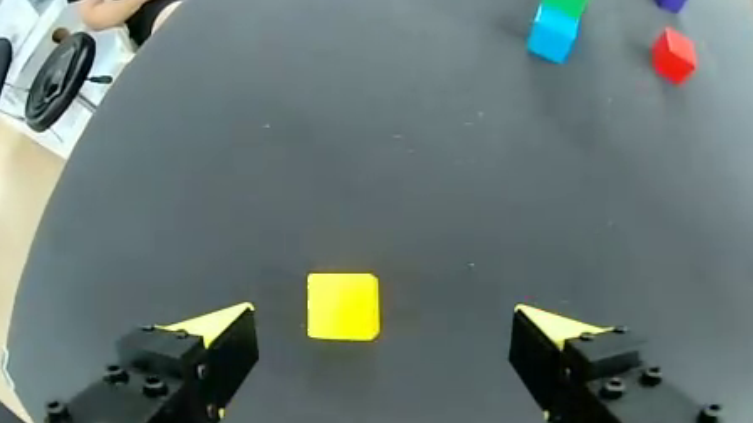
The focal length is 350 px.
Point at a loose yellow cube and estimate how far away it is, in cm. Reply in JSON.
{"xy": [345, 306], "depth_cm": 15.3}
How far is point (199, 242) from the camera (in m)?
0.199
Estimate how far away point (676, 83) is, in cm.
21.4
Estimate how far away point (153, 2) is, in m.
0.663
